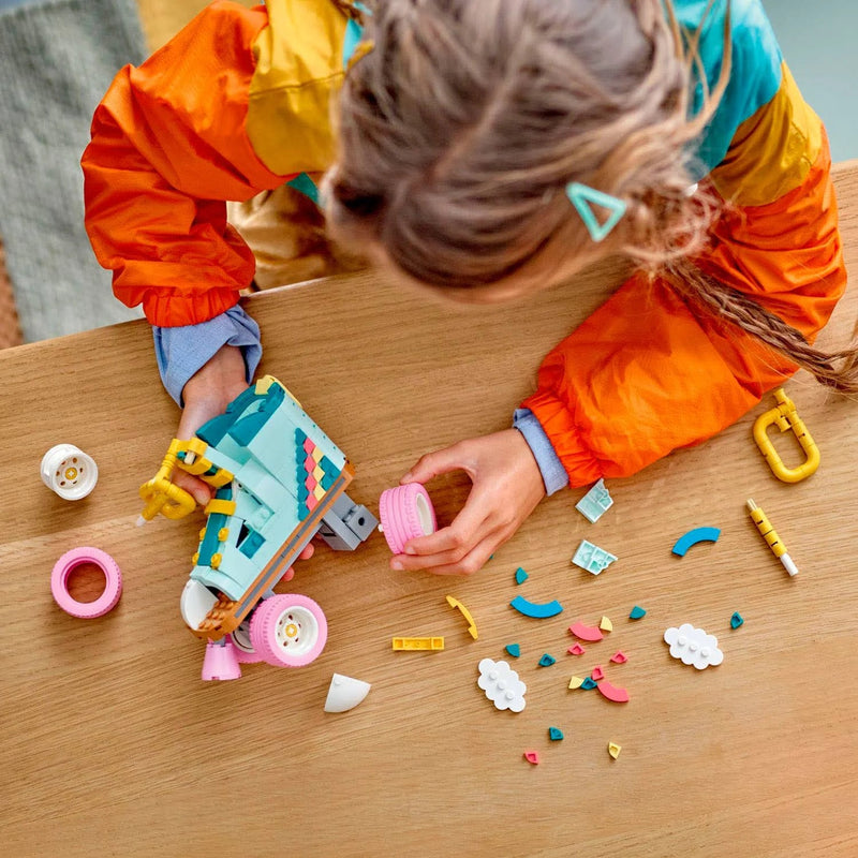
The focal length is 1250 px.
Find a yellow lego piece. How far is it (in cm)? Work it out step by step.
Pixel: (417, 644)
Endpoints: (393, 644), (443, 642)
Apparent span = sqrt((443 - 393)^2 + (644 - 642)^2) = 50 px
Actual span: about 3.1 cm
Distance from the camera = focal length * actual span / apparent span = 1250 * 3.1 / 50 = 77.5 cm
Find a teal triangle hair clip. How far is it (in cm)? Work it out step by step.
Pixel: (587, 211)
Endpoints: (570, 182), (614, 226)
Apparent span = sqrt((614 - 570)^2 + (226 - 182)^2) = 62 px
Actual span: about 2.9 cm
Distance from the camera = focal length * actual span / apparent span = 1250 * 2.9 / 62 = 58.5 cm
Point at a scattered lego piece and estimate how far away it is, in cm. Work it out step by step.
Pixel: (799, 432)
Endpoints: (774, 391), (799, 481)
Apparent span = sqrt((799 - 774)^2 + (481 - 391)^2) = 93 px
Actual span: about 5.8 cm
Distance from the camera = focal length * actual span / apparent span = 1250 * 5.8 / 93 = 78.0 cm
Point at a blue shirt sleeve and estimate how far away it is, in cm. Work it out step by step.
Pixel: (204, 346)
Endpoints: (158, 364), (259, 327)
Apparent span = sqrt((259 - 158)^2 + (364 - 327)^2) = 108 px
Actual span: about 6.6 cm
Distance from the camera = focal length * actual span / apparent span = 1250 * 6.6 / 108 = 76.4 cm
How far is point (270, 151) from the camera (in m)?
0.71
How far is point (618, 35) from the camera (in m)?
0.58
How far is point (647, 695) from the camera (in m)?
0.78
